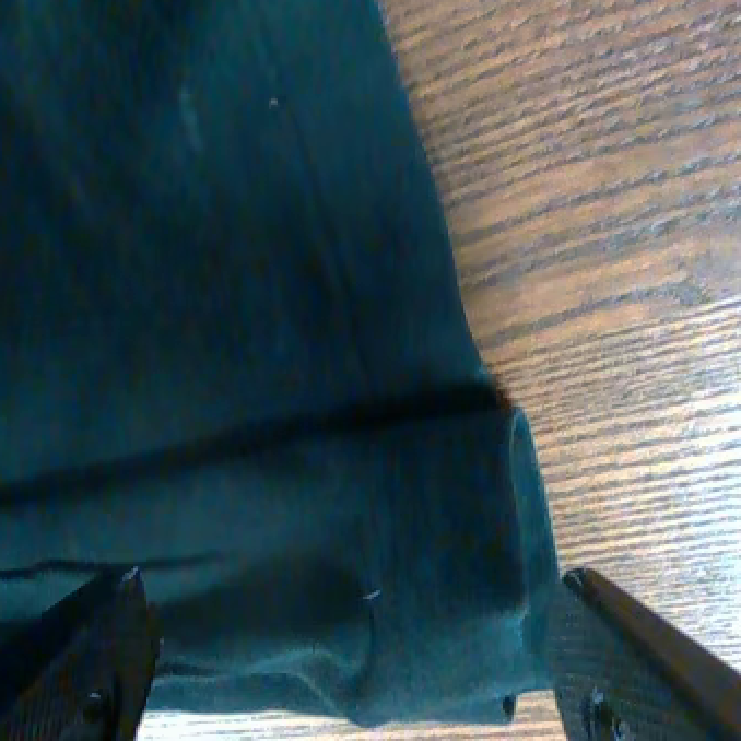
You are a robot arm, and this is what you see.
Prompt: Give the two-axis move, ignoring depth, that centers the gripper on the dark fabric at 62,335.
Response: Left by 60mm and up by 12mm

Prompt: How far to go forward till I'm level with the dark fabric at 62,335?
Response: 63mm

